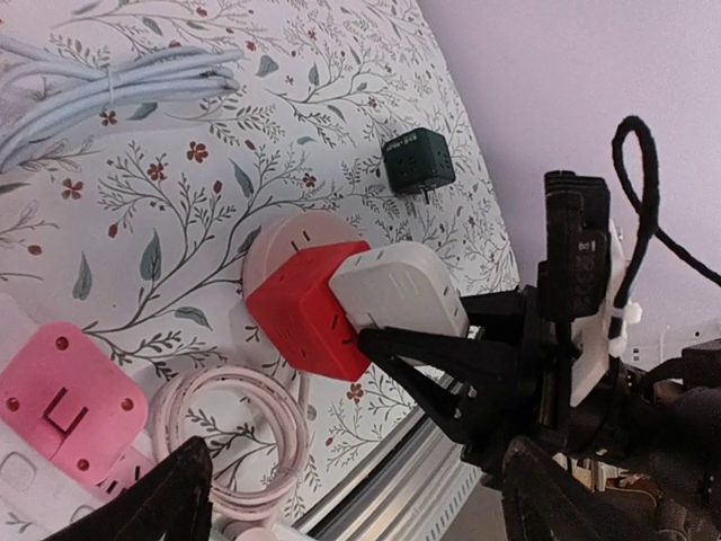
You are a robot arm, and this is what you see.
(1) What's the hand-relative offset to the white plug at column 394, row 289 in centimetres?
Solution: 1.6 cm right, 0.6 cm up, 8.6 cm forward.
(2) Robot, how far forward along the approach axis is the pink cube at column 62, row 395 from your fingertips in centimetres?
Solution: 2.6 cm.
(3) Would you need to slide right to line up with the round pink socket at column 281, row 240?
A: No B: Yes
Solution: A: No
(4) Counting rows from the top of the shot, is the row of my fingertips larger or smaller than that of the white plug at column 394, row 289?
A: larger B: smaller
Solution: A: larger
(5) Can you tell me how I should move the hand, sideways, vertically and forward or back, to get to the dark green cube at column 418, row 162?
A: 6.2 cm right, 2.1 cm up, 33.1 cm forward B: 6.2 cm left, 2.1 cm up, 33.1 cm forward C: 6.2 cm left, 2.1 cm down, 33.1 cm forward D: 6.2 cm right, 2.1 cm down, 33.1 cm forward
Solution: A: 6.2 cm right, 2.1 cm up, 33.1 cm forward
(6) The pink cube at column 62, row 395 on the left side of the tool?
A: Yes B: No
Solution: A: Yes
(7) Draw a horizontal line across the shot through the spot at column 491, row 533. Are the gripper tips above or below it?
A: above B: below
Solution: A: above
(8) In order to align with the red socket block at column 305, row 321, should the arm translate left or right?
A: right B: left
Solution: B: left
